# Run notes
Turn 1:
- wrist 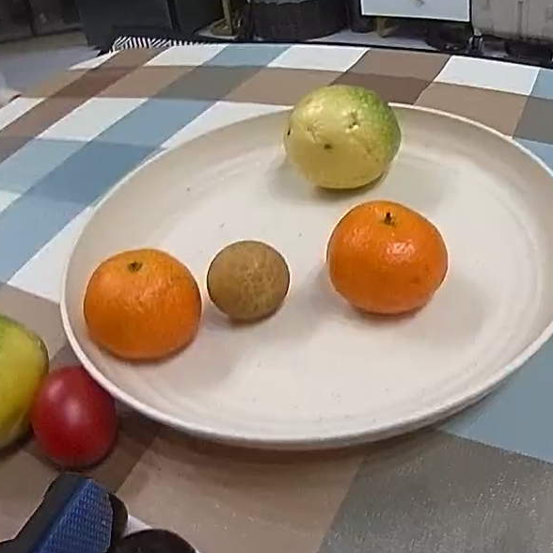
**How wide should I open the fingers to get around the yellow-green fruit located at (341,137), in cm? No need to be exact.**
6 centimetres

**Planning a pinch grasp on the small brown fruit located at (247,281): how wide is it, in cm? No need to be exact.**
3 centimetres

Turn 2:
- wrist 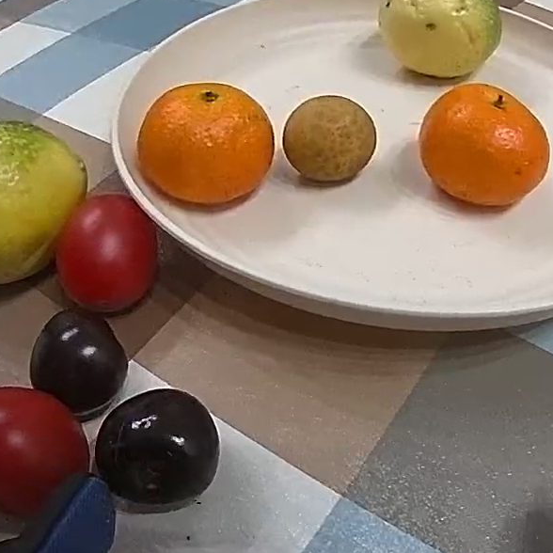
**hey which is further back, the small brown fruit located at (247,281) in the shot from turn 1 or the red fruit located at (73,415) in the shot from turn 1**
the small brown fruit

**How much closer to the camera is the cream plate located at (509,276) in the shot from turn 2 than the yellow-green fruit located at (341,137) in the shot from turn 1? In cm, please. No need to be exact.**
7 centimetres

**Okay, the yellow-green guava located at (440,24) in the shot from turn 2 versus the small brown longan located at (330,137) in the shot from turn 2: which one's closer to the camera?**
the small brown longan

